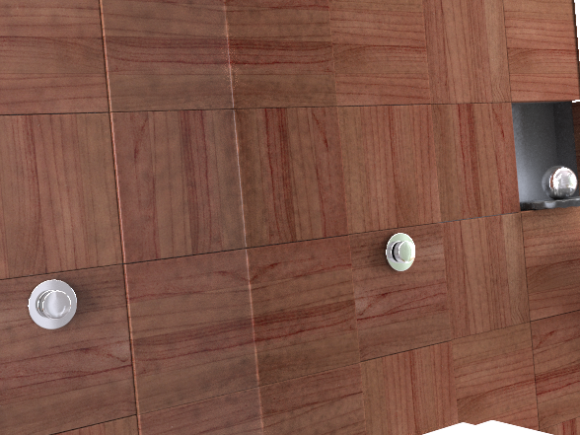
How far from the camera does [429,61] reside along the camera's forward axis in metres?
1.44

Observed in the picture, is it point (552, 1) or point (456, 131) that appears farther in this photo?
point (456, 131)

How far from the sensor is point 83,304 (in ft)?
5.87

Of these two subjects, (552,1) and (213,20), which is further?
(213,20)

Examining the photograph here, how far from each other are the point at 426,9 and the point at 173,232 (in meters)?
0.76

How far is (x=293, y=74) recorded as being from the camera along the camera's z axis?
69.9 inches

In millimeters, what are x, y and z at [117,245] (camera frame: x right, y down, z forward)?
(-359, 57, 1832)

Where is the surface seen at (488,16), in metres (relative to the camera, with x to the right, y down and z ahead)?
(0.30, -0.31, 1.32)

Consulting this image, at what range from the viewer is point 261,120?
1891 mm

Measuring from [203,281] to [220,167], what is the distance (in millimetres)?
258

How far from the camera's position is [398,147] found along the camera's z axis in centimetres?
153

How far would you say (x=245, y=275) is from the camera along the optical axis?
1991mm

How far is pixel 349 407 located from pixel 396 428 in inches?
5.5

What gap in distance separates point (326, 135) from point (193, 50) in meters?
0.42

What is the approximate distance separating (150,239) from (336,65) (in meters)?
0.55

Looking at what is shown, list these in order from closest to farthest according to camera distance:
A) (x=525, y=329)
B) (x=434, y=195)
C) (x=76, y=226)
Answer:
1. (x=525, y=329)
2. (x=434, y=195)
3. (x=76, y=226)

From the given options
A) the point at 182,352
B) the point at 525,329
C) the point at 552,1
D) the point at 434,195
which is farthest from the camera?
the point at 182,352

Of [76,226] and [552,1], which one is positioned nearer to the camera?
[552,1]

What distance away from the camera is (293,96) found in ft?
5.85

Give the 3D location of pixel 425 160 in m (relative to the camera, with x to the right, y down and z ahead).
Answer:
(0.23, -0.10, 1.47)

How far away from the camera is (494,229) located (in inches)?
53.4

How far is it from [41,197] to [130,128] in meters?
0.24

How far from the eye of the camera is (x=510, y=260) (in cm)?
133
